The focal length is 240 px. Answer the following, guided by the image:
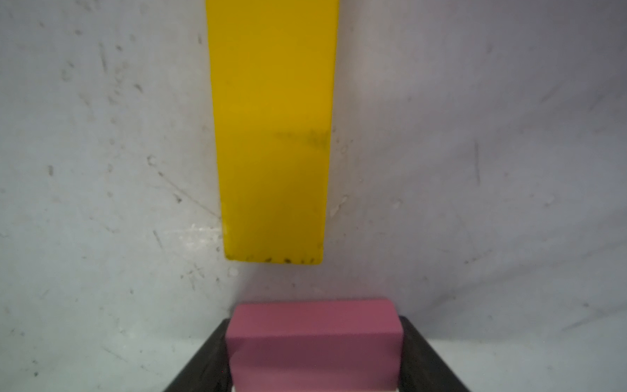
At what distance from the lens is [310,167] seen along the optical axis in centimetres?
6.3

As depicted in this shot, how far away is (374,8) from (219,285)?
100 millimetres

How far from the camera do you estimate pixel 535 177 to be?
8.0cm

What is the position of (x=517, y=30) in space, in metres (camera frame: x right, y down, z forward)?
(0.058, -0.044, 0.067)

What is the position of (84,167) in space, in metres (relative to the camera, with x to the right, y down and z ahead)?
(-0.075, -0.009, 0.077)

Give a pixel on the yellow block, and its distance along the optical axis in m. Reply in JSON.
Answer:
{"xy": [272, 136], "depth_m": 0.061}

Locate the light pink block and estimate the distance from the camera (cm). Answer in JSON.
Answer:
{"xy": [314, 351], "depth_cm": 8.1}

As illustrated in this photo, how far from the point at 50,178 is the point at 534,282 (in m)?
0.179

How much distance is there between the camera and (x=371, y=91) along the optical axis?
0.234ft

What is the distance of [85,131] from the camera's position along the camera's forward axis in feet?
0.243

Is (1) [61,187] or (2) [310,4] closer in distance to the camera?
(2) [310,4]

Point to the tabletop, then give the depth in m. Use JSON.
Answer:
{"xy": [89, 172], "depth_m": 0.078}

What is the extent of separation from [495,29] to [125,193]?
12.4 centimetres

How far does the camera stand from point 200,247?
0.285 feet

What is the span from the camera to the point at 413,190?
8.1cm

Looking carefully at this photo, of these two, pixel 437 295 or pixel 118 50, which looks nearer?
pixel 118 50

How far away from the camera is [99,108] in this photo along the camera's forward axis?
72 millimetres

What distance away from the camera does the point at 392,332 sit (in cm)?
7.9

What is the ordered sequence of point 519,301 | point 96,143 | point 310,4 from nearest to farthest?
point 310,4 → point 96,143 → point 519,301

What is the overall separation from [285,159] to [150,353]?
0.104 metres
